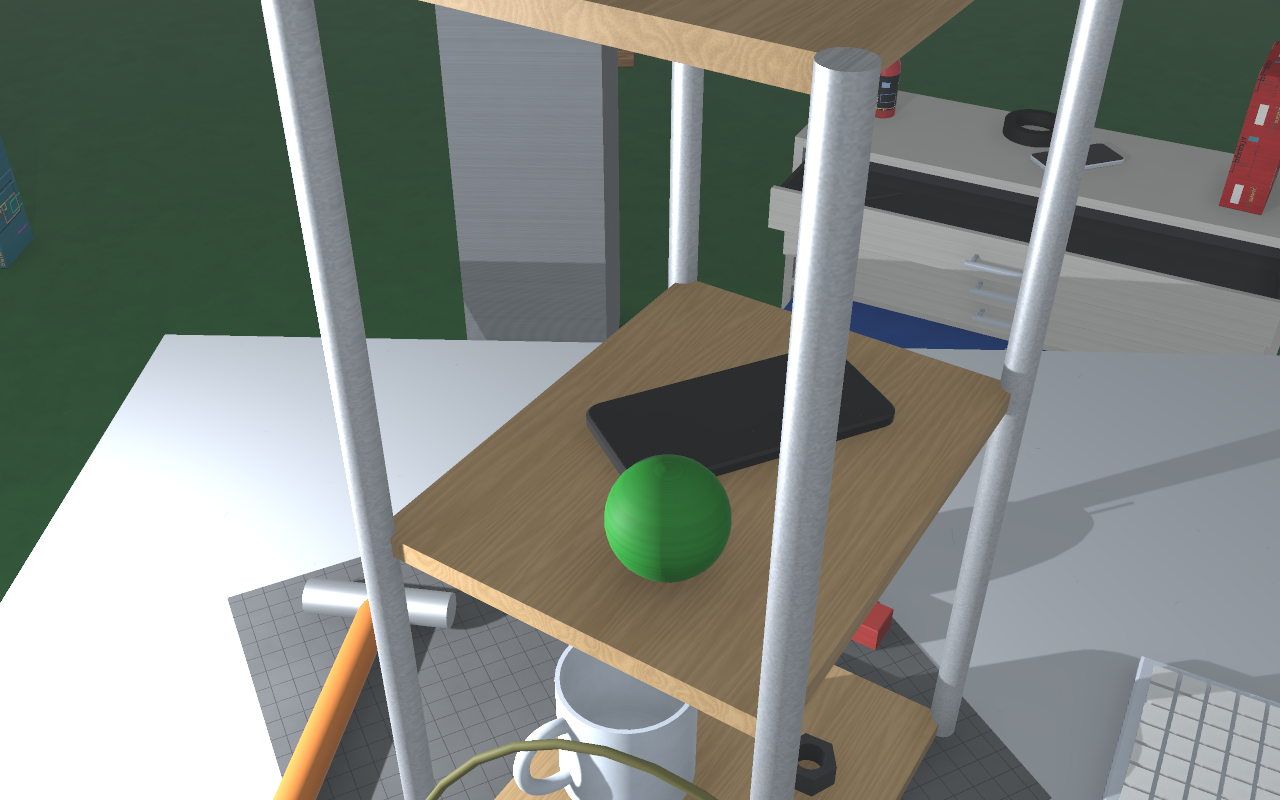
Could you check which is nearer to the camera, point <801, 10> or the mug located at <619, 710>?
Point <801, 10>.
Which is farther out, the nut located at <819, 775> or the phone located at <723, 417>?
The nut.
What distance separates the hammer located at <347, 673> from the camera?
86.4 cm.
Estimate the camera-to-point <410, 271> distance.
278.9 cm.
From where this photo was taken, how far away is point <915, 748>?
82.9 cm.
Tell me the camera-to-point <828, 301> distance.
37.0 cm.
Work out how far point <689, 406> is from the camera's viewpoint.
65.8 cm.
